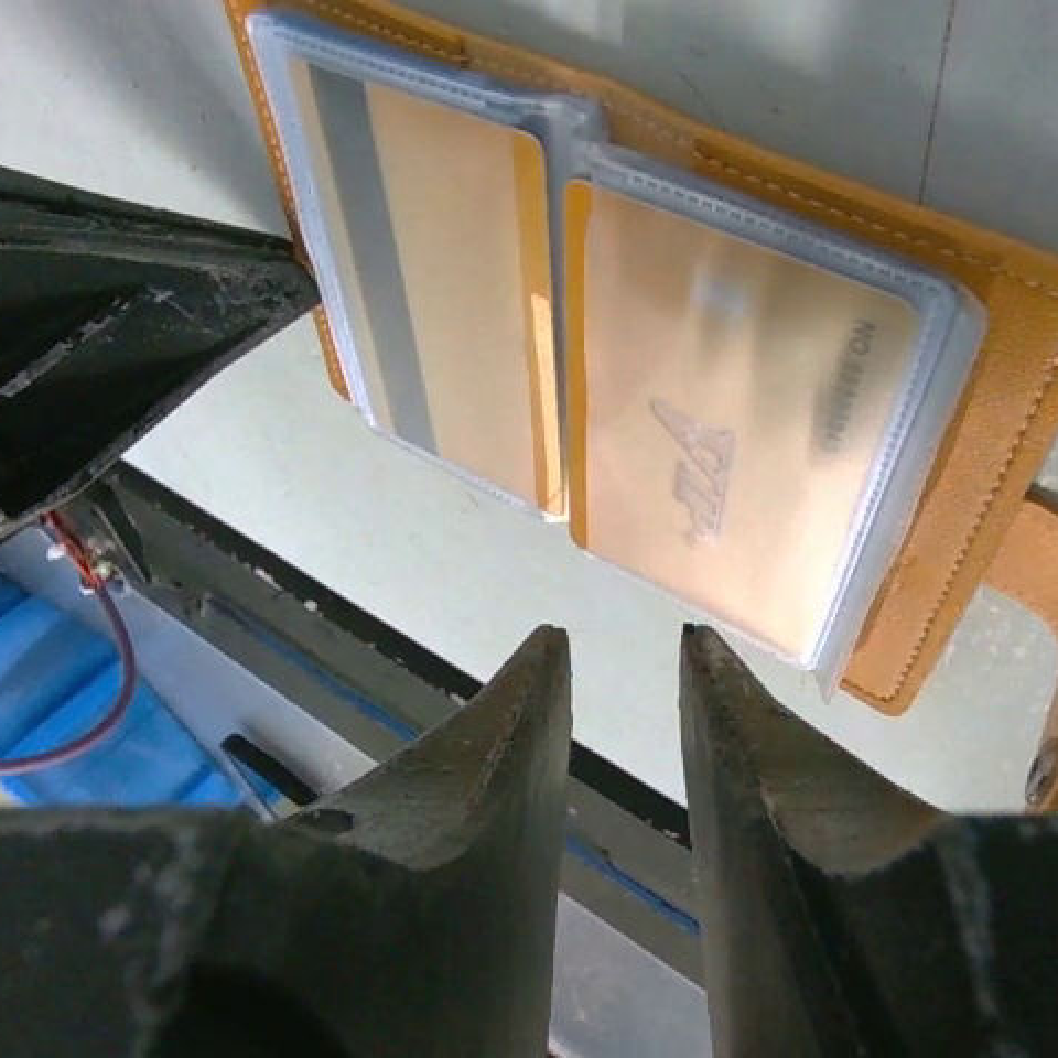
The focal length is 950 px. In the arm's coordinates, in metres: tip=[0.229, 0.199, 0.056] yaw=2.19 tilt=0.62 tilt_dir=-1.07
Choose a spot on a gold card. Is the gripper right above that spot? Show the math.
Gold card: at (739, 351)
Going straight down, the gripper lands at: (739, 512)
Gap right in the picture ≈ -0.002 m
Gap up in the picture ≈ 0.035 m
Picture right, in the arm's axes = (cos(yaw), sin(yaw)) = (cos(2.19), sin(2.19)) = (-0.580, 0.814)
Picture up, in the arm's axes = (-sin(yaw), cos(yaw)) = (-0.814, -0.580)
Move = gap right × picture right + gap up × picture up = -0.002 × (-0.580, 0.814) + 0.035 × (-0.814, -0.580) = (-0.027, -0.022) m
Goal = tip + move = (0.229, 0.199) + (-0.027, -0.022) = (0.202, 0.177) m
Distance to move = √((-0.027)² + (-0.022)²) = 0.035 m
Lined up (within 0.02 m)? 0.035 ≥ 0.02, so no
